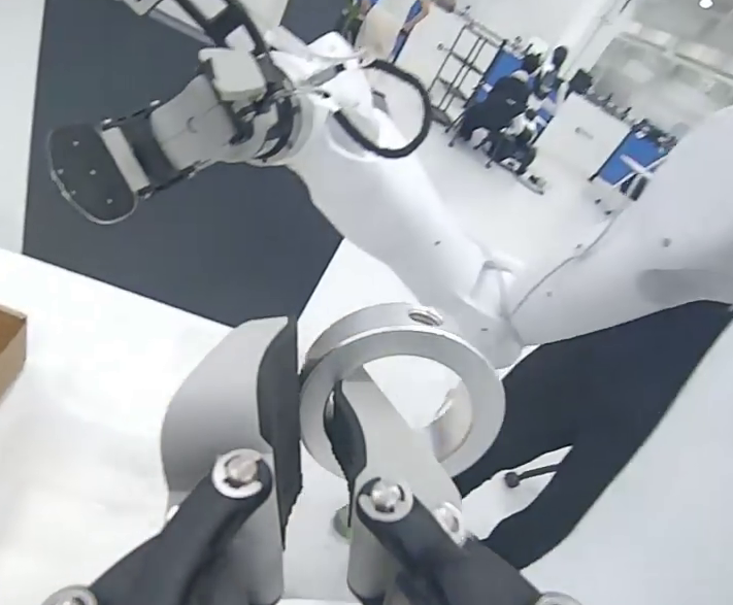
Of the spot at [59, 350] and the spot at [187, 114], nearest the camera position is the spot at [187, 114].
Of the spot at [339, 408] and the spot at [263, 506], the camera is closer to the spot at [263, 506].
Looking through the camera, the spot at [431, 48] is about 5848 millimetres away.
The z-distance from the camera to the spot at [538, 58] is 5547 millimetres.
